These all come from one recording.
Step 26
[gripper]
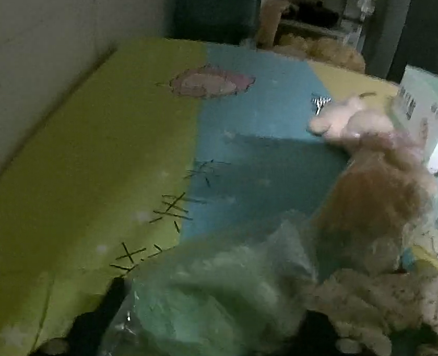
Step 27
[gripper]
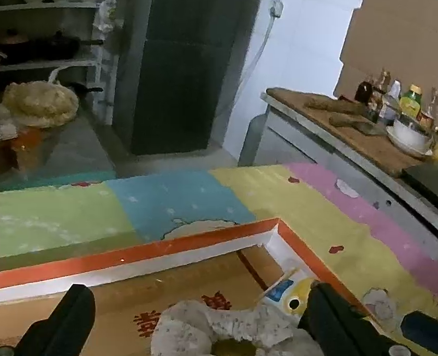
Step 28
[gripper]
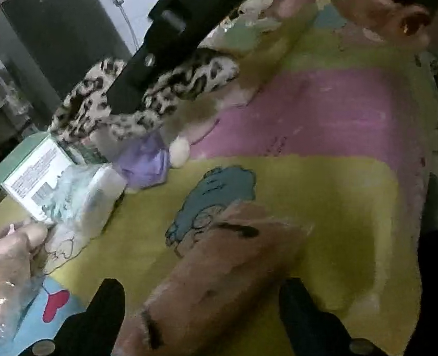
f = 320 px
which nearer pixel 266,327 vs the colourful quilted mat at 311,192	pixel 266,327
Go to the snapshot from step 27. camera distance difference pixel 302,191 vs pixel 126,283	0.200 meters
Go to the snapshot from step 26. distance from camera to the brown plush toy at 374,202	0.136 meters
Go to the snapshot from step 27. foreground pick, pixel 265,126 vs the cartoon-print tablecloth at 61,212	the cartoon-print tablecloth at 61,212
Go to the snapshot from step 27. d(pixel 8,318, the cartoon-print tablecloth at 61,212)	0.130 meters
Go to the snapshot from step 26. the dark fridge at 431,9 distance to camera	1.397 meters
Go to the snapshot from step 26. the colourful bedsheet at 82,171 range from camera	0.179 meters
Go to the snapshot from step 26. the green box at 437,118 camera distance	0.186 meters
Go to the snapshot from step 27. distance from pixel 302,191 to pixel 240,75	1.833 meters
